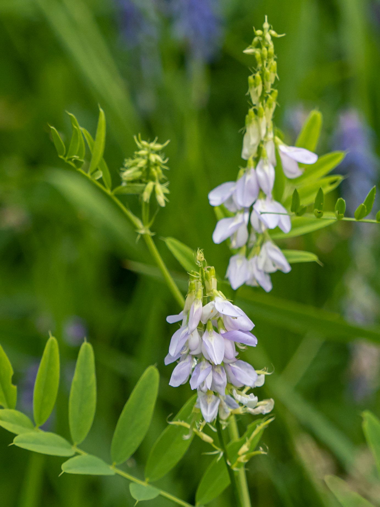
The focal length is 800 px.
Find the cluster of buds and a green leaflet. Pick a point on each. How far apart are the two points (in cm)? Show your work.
Cluster of buds: pixel (257, 180), depth: about 25.8 cm
Green leaflet: pixel (82, 394), depth: about 26.6 cm
Gap across the image: about 9.1 cm
Depth gap = 26.6 - 25.8 = 0.8 cm
Distance = sqrt(gap across the image^2 + depth gap^2) = sqrt(9.1^2 + 0.8^2) = 9.1 cm
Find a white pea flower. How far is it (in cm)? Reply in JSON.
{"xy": [294, 159], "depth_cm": 25.8}
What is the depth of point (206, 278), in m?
0.22
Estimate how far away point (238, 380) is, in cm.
22.7
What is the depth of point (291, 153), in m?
0.26
